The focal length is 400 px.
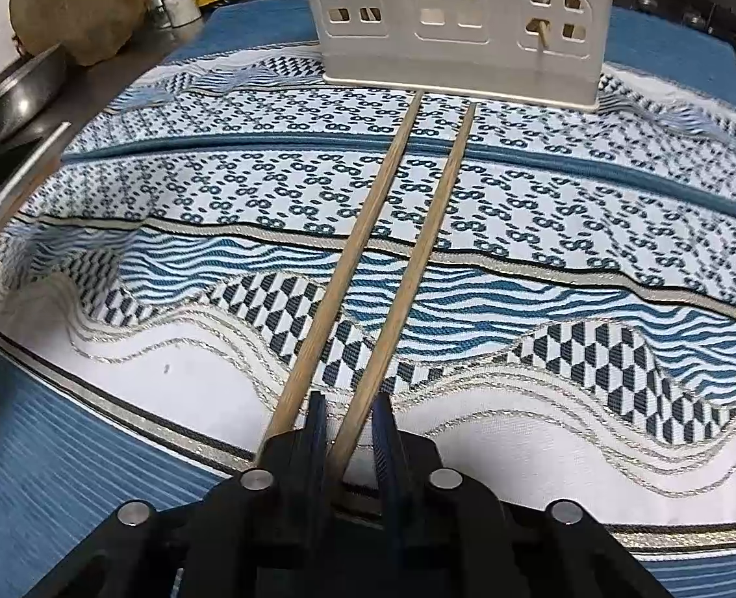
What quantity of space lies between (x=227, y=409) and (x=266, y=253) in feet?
0.23

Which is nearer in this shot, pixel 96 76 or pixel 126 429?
pixel 126 429

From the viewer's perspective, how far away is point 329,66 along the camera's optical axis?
246mm

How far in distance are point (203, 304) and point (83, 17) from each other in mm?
769

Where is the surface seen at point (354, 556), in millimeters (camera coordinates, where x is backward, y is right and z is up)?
(-103, -3, -77)

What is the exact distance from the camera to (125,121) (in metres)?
0.28

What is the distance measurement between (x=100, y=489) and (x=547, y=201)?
229 mm

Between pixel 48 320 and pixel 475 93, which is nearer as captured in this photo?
pixel 48 320

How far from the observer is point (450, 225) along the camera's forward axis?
0.553 feet

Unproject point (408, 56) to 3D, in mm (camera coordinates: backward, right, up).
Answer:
(-217, 28, 152)

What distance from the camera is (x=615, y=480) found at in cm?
10.3

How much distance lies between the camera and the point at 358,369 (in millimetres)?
135

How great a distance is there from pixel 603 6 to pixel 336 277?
0.21 m

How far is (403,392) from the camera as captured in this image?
0.13 metres

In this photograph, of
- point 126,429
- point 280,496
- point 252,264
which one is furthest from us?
point 252,264

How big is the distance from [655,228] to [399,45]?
17.9cm

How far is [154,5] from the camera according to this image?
21.44 inches

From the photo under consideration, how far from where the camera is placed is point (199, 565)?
0.05 meters

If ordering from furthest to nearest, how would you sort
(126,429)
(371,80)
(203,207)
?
(371,80) → (203,207) → (126,429)

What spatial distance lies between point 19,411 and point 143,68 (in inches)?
20.35

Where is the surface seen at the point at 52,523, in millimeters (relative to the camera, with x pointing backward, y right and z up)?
(-109, -132, -95)

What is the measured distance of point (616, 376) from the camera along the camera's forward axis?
12.1cm

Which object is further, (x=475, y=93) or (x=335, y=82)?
(x=335, y=82)
